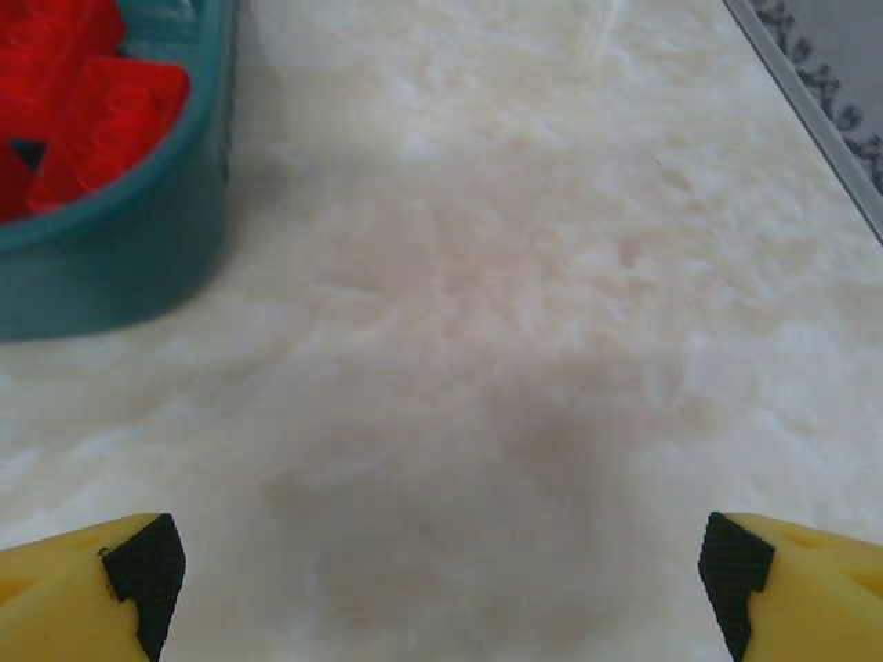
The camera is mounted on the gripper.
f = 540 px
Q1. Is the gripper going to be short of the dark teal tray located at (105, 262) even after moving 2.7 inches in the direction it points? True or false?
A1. false

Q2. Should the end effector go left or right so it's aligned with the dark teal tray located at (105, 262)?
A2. left

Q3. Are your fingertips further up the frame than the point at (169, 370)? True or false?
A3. false

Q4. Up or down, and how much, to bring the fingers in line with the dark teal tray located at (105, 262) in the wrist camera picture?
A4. up by 1.3 inches

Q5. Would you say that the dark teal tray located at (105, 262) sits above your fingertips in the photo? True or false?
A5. true

